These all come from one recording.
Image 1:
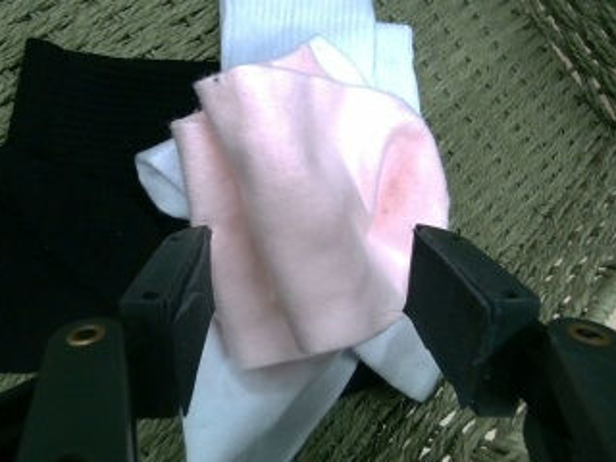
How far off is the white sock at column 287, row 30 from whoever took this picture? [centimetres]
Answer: 17.8
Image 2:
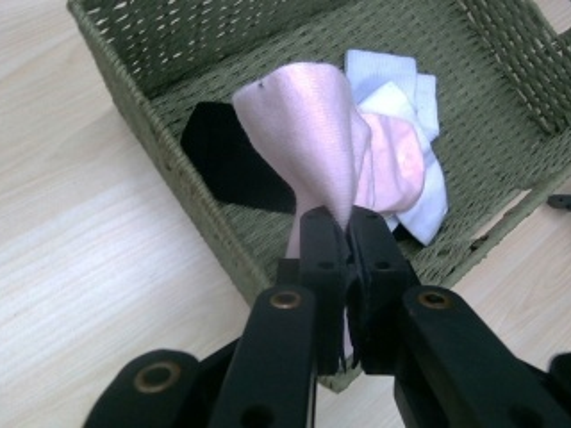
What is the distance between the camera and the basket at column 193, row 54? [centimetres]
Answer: 32.4
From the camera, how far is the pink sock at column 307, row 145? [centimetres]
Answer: 10.1
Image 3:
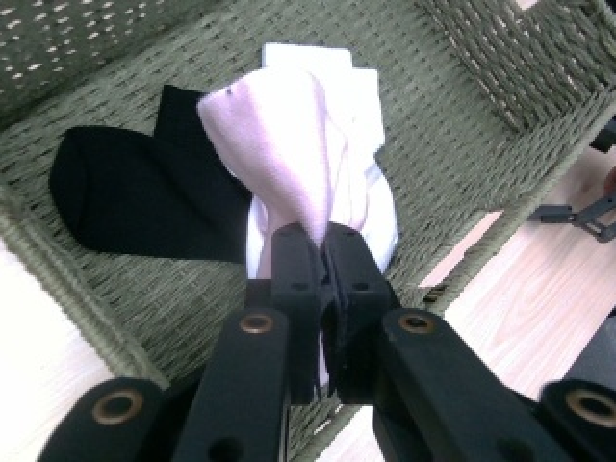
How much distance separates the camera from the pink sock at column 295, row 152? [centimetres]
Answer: 10.1
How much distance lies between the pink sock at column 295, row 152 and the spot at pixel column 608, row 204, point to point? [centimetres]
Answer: 36.2
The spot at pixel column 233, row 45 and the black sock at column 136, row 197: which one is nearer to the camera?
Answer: black sock at column 136, row 197
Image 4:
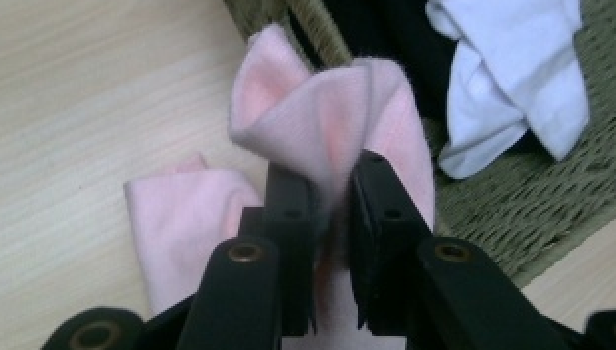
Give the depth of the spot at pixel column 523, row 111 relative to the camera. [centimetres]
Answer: 30.2
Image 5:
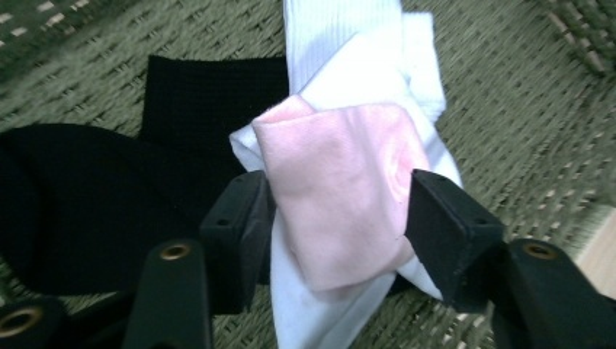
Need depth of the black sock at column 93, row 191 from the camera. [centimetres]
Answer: 14.4
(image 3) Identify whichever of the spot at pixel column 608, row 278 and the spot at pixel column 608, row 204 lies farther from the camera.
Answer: spot at pixel column 608, row 278
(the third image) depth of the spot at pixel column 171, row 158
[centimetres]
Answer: 25.6
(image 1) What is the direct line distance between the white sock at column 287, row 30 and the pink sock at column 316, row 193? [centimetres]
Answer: 9.7
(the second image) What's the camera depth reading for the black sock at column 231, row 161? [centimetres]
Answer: 31.8
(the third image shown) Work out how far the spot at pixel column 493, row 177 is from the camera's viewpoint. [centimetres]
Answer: 34.1
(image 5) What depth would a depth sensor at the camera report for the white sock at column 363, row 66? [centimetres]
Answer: 15.7
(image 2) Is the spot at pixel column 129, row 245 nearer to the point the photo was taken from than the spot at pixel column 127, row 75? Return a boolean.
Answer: False
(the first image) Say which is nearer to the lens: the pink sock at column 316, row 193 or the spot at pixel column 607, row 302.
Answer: pink sock at column 316, row 193
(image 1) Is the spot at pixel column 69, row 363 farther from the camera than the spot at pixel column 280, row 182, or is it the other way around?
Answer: spot at pixel column 280, row 182
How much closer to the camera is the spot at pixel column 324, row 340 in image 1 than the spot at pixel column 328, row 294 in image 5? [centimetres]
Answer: 2.2
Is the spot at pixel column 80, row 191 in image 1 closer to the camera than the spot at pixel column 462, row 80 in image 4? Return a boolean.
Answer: True
